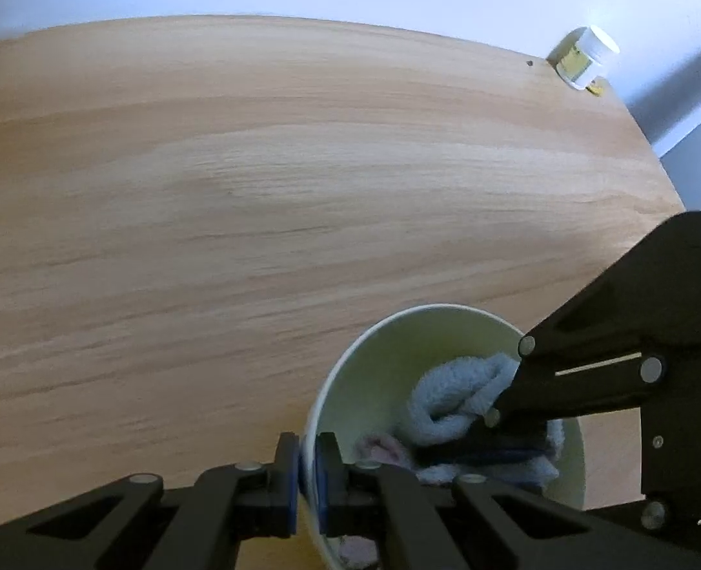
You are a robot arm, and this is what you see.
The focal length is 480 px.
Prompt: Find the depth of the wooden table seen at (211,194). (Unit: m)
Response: 0.237 m

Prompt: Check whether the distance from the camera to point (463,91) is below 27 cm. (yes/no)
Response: no

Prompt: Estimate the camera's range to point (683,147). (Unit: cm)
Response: 60.3 cm

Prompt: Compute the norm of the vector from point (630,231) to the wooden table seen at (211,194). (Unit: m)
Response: 0.353 m

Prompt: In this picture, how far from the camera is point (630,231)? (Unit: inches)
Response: 14.9 in

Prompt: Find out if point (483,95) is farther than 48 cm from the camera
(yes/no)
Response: no

